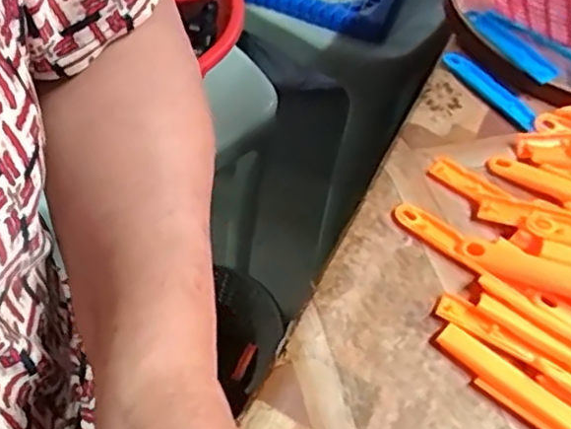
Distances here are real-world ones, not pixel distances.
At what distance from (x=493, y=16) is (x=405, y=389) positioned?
0.266 m

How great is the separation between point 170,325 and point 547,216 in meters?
0.223

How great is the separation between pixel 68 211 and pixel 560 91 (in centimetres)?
31.0

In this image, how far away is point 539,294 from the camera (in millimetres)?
337

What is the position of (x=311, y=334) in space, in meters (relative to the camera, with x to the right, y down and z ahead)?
(0.010, 0.055, 0.303)

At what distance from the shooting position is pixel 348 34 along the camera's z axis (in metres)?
0.945

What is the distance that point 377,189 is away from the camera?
37.1 centimetres

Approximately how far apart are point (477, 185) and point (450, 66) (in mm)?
102

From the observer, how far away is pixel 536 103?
42.8 cm

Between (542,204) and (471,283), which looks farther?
(542,204)

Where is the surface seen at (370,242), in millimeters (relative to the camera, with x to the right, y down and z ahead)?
(40, 14, 345)

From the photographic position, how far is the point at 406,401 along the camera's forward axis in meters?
0.296

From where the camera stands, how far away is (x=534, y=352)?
322 millimetres

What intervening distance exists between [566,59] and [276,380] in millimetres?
284

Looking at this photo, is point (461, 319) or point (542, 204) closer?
point (461, 319)

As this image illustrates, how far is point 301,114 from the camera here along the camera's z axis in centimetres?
141.4

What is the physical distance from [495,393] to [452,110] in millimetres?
182

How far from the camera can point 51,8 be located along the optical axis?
0.839 ft

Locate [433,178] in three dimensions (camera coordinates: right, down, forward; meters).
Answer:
(0.078, -0.020, 0.382)

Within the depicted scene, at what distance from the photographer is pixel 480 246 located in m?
0.348
